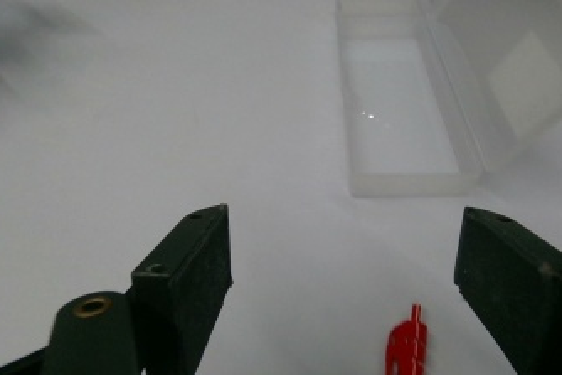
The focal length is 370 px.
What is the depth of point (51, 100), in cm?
27.7
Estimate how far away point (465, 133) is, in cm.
24.1
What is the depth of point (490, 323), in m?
0.09
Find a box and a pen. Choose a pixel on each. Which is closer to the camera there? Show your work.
Box: pixel (423, 93), depth ≈ 26.8 cm
Pen: pixel (406, 357), depth ≈ 15.2 cm
Compare the depths: 15.2 < 26.8
Closer to the camera: pen
